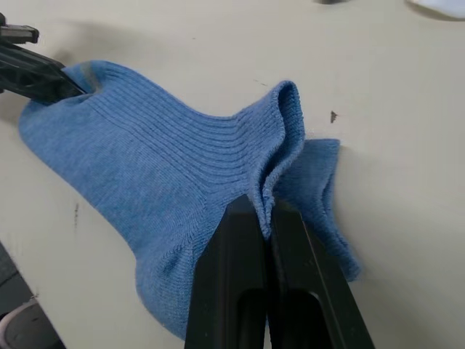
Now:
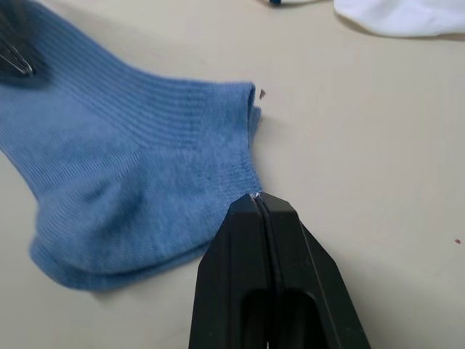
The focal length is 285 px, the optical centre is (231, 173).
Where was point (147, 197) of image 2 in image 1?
hidden
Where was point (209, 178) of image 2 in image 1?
hidden
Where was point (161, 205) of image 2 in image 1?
hidden
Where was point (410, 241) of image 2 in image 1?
out of view
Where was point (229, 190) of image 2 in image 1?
hidden
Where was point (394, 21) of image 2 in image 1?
out of view
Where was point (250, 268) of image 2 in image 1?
on the gripper
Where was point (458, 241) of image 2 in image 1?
out of view
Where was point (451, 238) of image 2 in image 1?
out of view
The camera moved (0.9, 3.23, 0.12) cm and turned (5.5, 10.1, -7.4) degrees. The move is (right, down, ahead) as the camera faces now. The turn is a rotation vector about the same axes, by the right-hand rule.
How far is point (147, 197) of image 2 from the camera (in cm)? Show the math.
In image 1: hidden, so can't triangulate
Depth ≈ 11.0 cm
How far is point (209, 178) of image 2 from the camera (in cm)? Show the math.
In image 1: hidden, so can't triangulate
Depth ≈ 11.2 cm
